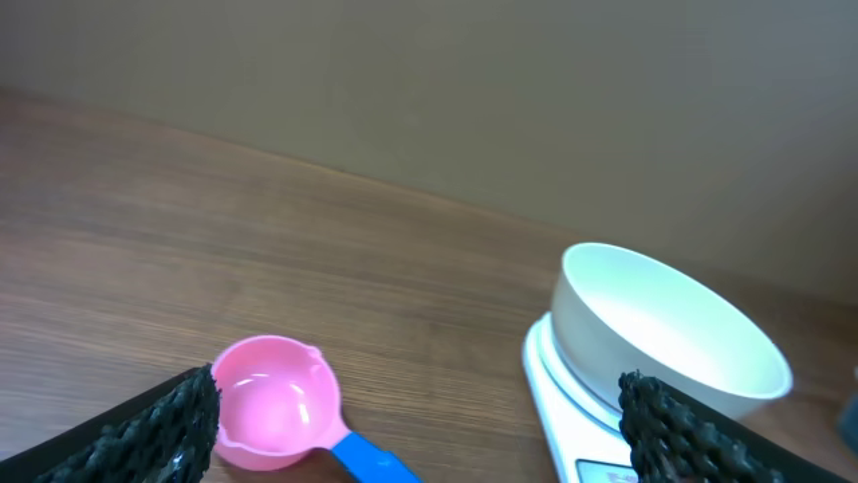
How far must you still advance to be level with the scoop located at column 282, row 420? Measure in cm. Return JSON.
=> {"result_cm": 11.6}
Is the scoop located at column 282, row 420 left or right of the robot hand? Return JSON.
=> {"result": "left"}
